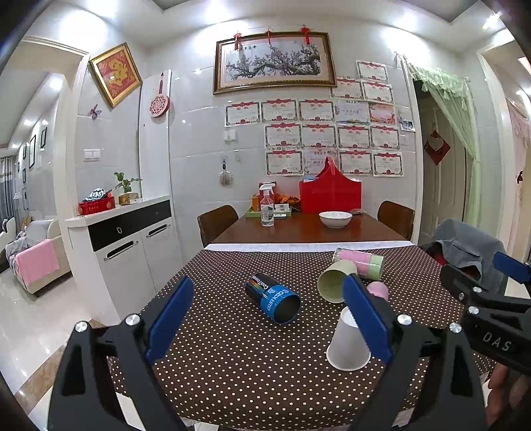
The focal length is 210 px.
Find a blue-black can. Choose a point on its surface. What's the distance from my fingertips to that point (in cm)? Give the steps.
Where the fingertips would meet: at (266, 275), depth ≈ 13.1 cm
Blue-black can: at (274, 297), depth ≈ 34.8 cm
Ahead = object depth − fingertip depth = 34.8 − 13.1 = 21.7 cm
Right of the fingertips ≈ 1.3 cm
Down from the fingertips ≈ 10.1 cm
Total distance = √(ahead² + right² + down²) = √(21.7² + 1.3² + 10.1²) = 24.0 cm
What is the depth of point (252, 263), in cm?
62.6
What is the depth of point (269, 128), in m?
1.416
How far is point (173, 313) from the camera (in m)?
0.082
